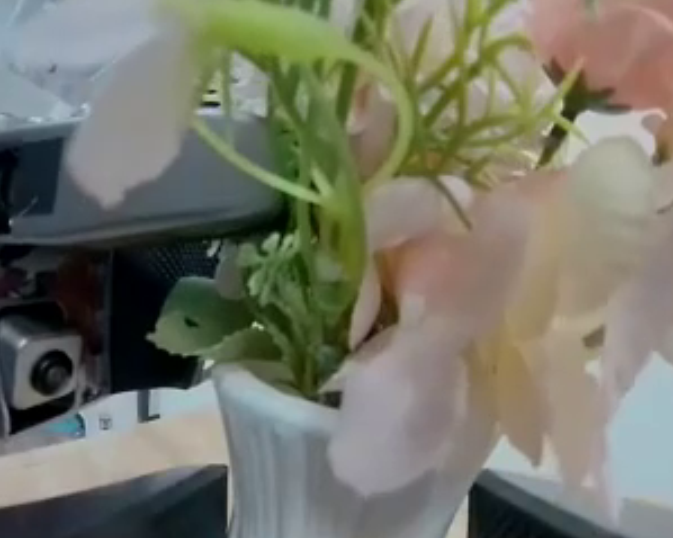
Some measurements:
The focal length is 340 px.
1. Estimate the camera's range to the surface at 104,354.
About 12.3 cm
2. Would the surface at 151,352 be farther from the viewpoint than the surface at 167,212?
Yes
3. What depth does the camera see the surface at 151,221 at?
About 7.4 cm
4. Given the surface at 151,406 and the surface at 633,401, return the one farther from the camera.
The surface at 151,406
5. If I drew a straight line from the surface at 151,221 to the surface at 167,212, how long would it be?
About 0.5 cm
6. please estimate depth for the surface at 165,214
About 7.3 cm
